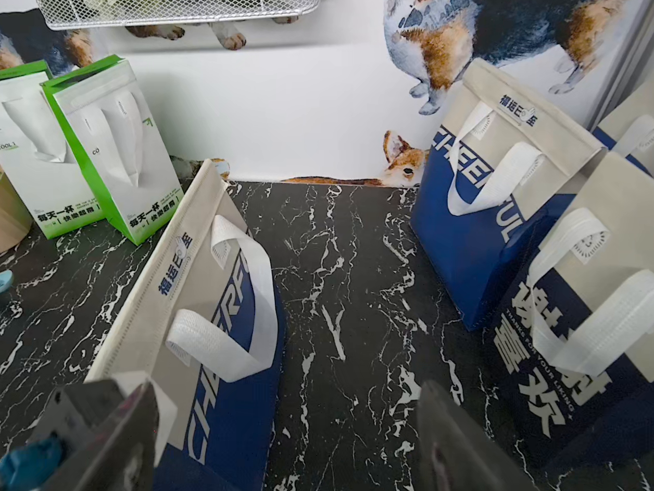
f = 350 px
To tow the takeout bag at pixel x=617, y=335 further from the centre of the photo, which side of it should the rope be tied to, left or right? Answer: right
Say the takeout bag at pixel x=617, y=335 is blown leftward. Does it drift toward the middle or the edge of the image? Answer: the middle
